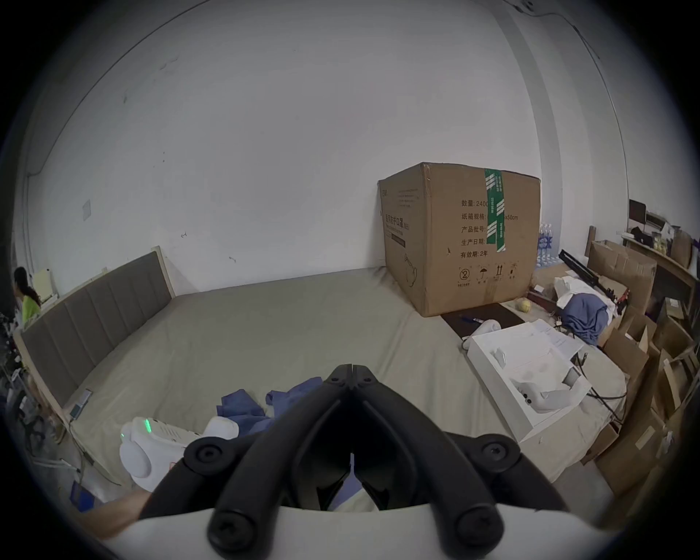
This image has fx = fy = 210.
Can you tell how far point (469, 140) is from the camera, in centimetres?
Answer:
98.5 centimetres
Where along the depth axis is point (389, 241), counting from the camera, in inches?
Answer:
41.4 inches
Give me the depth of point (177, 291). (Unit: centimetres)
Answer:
117.5 centimetres
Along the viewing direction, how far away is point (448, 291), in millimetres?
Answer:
646 millimetres
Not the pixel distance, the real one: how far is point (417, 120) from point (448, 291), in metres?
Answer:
1.020 metres
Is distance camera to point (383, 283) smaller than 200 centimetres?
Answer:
yep
